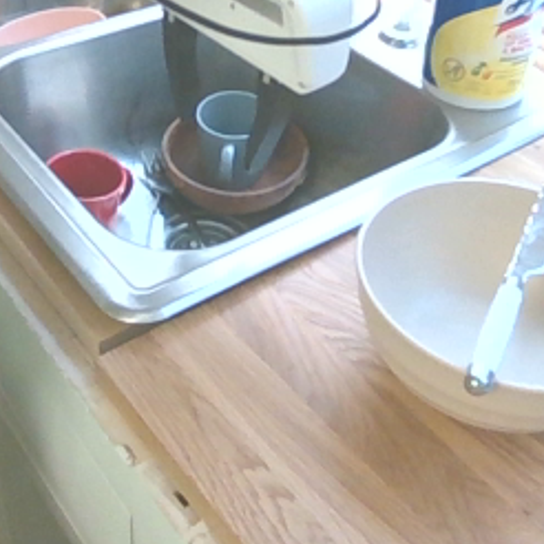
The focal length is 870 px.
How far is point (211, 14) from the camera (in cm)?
61.2
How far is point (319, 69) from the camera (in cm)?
54.8
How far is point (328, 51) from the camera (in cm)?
54.6
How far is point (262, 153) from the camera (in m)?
0.642
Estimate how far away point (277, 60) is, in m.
0.571
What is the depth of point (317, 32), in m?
0.533
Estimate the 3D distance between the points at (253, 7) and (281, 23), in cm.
2.8
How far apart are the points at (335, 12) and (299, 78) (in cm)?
4.8
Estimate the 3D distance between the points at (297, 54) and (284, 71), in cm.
2.1
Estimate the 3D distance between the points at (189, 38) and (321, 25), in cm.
15.5
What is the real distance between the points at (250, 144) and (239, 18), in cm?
10.0
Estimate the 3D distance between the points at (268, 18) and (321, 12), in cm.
4.4
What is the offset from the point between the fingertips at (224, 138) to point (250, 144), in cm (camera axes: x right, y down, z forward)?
1.6, 0.6, -4.6
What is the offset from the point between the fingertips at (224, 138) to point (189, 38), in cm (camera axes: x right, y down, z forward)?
-2.9, -7.6, -2.0
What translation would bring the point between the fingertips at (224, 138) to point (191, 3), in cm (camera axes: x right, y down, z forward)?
-2.8, -9.6, -6.0
